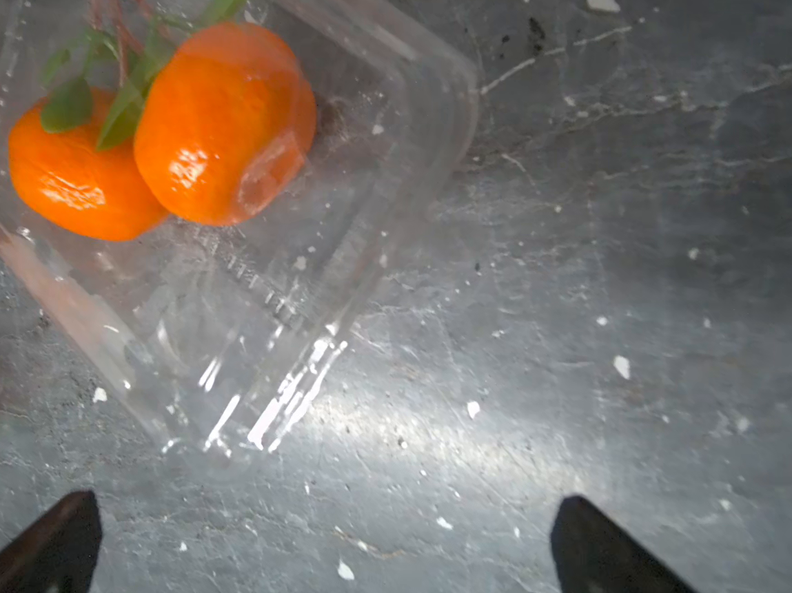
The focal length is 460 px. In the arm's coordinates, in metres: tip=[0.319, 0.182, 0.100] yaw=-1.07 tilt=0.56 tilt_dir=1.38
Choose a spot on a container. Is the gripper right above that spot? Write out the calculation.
Container: at (206, 317)
Going straight down, the gripper lands at: (436, 370)
Error right in the image ≈ -0.109 m
Error up in the image ≈ 0.006 m
Image right, in the arm's axes = (cos(yaw), sin(yaw)) = (cos(-1.07), sin(-1.07)) = (0.480, -0.877)
Image up, in the arm's axes = (-sin(yaw), cos(yaw)) = (0.877, 0.480)
Move = error right × image right + error up × image up = -0.109 × (0.480, -0.877) + 0.006 × (0.877, 0.480) = (-0.047, 0.098) m
Goal = tip + move = (0.319, 0.182) + (-0.047, 0.098) = (0.272, 0.280) m
Length of the move = √((-0.047)² + 0.098²) = 0.109 m
Lined up (within 0.02 m)? 0.109 ≥ 0.02, so no
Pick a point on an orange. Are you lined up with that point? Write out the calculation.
Orange: at (225, 137)
Going straight down, the gripper lands at: (436, 370)
Error right in the image ≈ -0.054 m
Error up in the image ≈ 0.077 m
Image right, in the arm's axes = (cos(yaw), sin(yaw)) = (cos(-1.07), sin(-1.07)) = (0.480, -0.877)
Image up, in the arm's axes = (-sin(yaw), cos(yaw)) = (0.877, 0.480)
Move = error right × image right + error up × image up = -0.054 × (0.480, -0.877) + 0.077 × (0.877, 0.480) = (0.042, 0.084) m
Goal = tip + move = (0.319, 0.182) + (0.042, 0.084) = (0.361, 0.266) m
Length of the move = √(0.042² + 0.084²) = 0.094 m
Lined up (within 0.02 m)? 0.094 ≥ 0.02, so no
